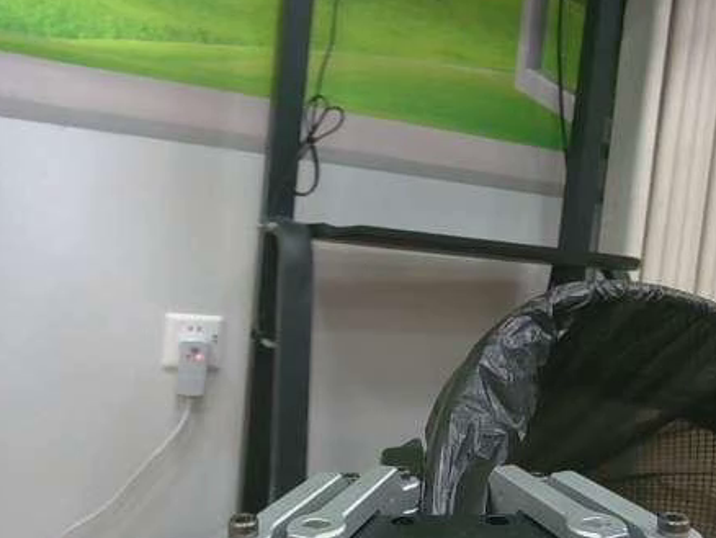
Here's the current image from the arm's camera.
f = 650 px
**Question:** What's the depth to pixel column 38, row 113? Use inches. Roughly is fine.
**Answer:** approximately 37 in

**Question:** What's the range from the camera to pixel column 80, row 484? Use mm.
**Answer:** approximately 973 mm

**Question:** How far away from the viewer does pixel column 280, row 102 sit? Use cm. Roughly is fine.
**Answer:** approximately 89 cm

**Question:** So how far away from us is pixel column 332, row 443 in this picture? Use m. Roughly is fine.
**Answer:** approximately 1.09 m

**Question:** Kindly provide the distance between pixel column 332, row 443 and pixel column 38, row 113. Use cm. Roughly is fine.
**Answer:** approximately 67 cm

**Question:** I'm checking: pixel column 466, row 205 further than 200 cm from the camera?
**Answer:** nope

